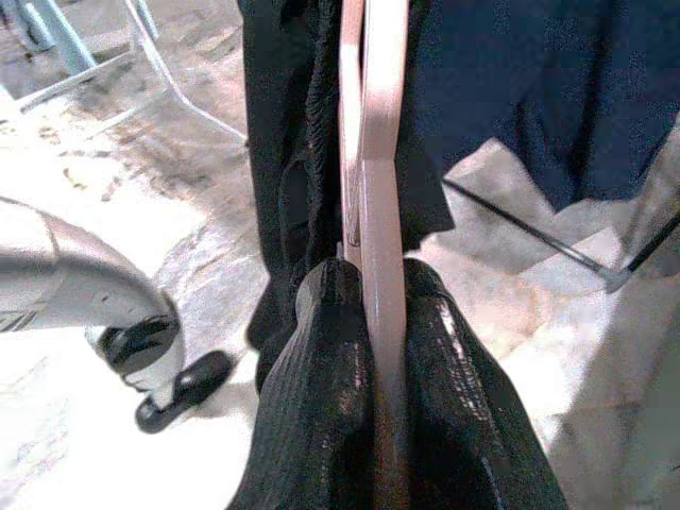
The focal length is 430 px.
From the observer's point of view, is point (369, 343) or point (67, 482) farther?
point (67, 482)

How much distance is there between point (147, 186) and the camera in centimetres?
105.8

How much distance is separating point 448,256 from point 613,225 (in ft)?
1.31

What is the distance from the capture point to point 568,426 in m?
0.76

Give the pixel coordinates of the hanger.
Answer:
[380, 213]

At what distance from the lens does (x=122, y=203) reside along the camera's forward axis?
3.370ft

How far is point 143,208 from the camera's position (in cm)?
101.6

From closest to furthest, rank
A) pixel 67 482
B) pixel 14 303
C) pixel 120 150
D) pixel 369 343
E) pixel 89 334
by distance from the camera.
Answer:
pixel 369 343
pixel 14 303
pixel 89 334
pixel 67 482
pixel 120 150

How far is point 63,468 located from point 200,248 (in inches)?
18.36

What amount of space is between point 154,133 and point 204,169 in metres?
0.21

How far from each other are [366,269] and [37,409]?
913mm

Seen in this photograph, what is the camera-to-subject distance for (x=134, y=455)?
711 millimetres

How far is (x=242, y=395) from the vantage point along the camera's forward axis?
0.77 meters

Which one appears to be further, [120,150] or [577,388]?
[120,150]

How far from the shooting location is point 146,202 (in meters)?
1.03

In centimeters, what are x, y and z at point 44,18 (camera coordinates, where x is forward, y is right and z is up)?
(118.2, -82.7, 64.7)

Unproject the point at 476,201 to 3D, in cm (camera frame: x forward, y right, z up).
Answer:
(101.3, 32.3, 11.7)

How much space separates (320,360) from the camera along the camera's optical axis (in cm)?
6.1
